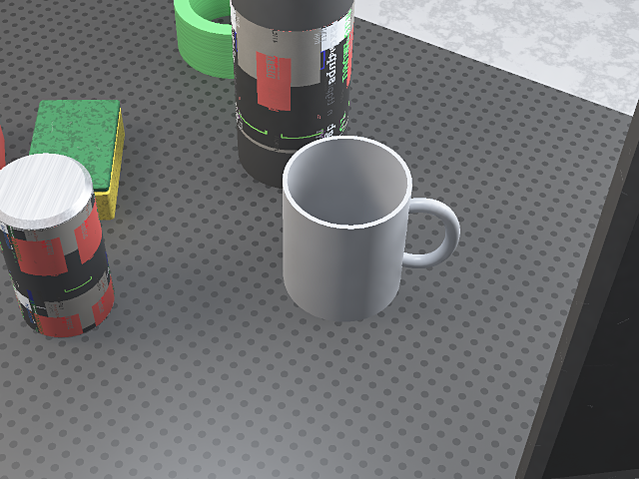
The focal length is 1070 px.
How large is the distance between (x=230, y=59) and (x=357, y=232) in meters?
0.287

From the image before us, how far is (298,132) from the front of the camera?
2.610ft

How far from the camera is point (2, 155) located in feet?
2.770

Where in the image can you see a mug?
(357, 254)

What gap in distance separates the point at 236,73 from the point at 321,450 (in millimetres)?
284

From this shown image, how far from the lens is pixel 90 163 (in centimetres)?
80.3

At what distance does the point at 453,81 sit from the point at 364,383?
0.324 metres

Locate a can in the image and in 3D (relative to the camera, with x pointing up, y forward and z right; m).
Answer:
(52, 243), at (-0.003, 0.666, -0.166)

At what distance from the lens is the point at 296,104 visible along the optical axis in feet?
2.541

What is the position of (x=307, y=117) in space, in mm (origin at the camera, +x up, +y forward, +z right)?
(90, 786, -9)

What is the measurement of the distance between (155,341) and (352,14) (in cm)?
26.8

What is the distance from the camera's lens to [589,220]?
2.714 ft

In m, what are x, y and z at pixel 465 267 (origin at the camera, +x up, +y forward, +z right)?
(-0.021, 0.793, 0.108)

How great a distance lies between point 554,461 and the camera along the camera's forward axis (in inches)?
19.64

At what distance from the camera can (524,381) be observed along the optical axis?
0.729 meters

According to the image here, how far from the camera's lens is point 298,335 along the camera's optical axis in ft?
2.460
